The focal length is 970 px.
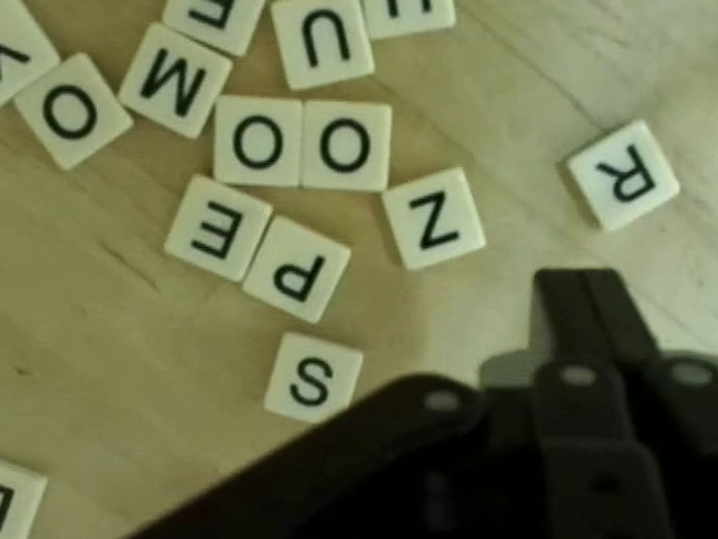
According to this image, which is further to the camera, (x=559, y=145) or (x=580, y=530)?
(x=559, y=145)

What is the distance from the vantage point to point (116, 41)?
0.685ft

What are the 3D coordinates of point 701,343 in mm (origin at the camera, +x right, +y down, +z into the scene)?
(79, 17, 221)

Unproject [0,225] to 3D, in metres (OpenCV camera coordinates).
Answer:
(-0.079, -0.010, 0.218)

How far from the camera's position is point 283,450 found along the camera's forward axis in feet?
0.365

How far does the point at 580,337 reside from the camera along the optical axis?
0.140 meters

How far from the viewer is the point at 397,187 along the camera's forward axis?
21.1 centimetres

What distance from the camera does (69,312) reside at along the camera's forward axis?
22.2 cm

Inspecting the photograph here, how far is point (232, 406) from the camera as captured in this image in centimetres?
22.7

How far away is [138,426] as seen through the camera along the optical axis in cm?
22.8

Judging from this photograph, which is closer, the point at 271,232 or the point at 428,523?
the point at 428,523

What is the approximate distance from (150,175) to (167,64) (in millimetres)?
25

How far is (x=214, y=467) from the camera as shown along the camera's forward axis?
0.755ft

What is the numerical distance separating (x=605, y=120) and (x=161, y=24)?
3.84 inches

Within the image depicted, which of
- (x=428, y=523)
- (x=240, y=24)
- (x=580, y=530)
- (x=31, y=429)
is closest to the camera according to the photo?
(x=580, y=530)

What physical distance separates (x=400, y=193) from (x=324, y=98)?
0.026 meters

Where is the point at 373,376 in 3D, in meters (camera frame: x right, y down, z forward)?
(0.003, 0.024, 0.224)

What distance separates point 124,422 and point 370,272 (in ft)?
0.220

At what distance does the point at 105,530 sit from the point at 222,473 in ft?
0.102

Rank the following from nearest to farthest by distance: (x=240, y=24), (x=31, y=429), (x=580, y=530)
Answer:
(x=580, y=530) < (x=240, y=24) < (x=31, y=429)

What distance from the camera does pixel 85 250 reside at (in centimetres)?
21.9

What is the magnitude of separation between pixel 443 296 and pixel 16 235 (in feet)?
0.314

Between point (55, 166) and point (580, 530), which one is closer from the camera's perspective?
point (580, 530)
